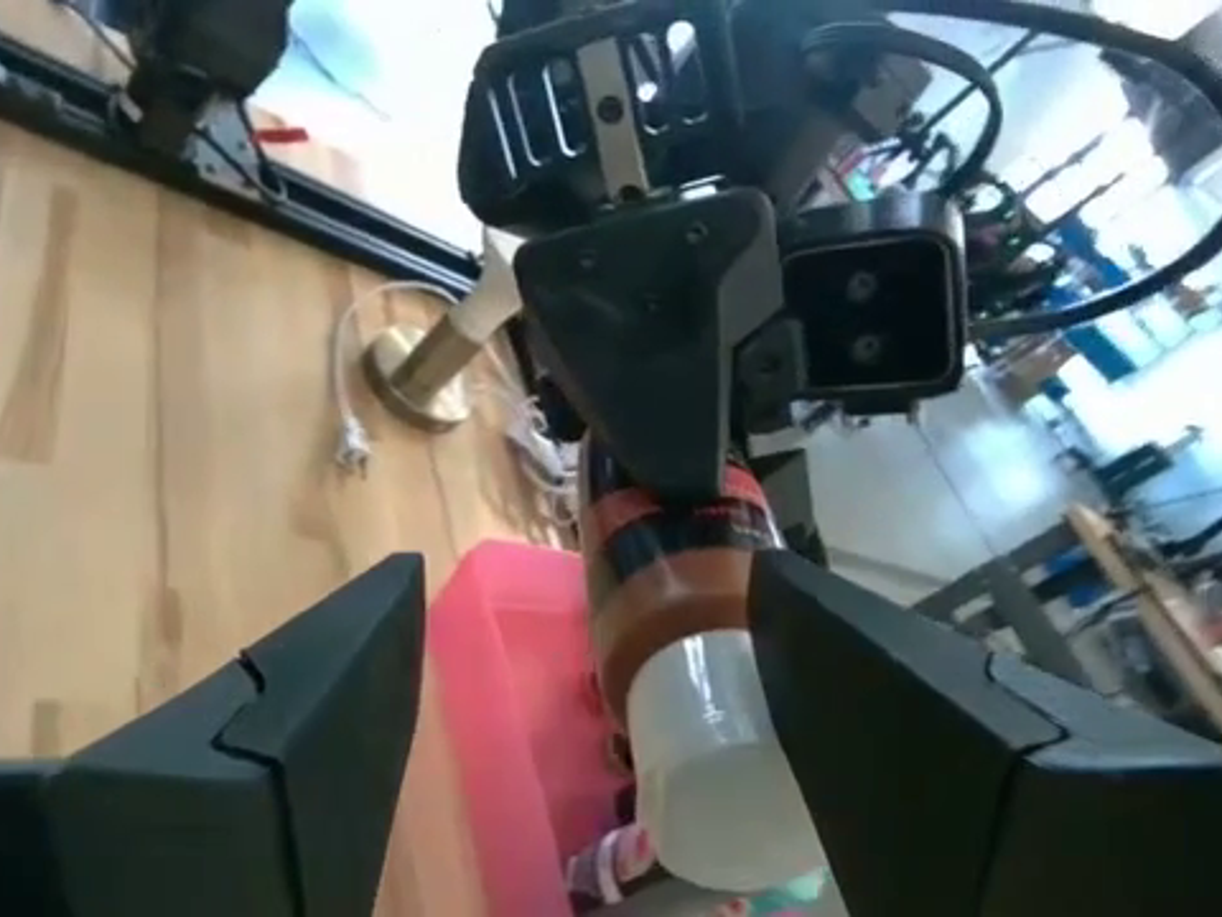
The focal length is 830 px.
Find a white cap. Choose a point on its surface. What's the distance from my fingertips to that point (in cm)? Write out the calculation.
Where the fingertips would meet: pixel (608, 591), depth ≈ 10.9 cm
White cap: pixel (726, 824), depth ≈ 9.8 cm
Ahead = object depth − fingertip depth = 9.8 − 10.9 = -1.1 cm
Right of the fingertips ≈ 1.3 cm
Down from the fingertips ≈ 2.6 cm
Total distance = √(ahead² + right² + down²) = √((-1.1)² + 1.3² + 2.6²) = 3.1 cm
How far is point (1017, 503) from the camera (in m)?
5.083
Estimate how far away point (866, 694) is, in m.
0.081
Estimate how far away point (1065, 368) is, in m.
5.031
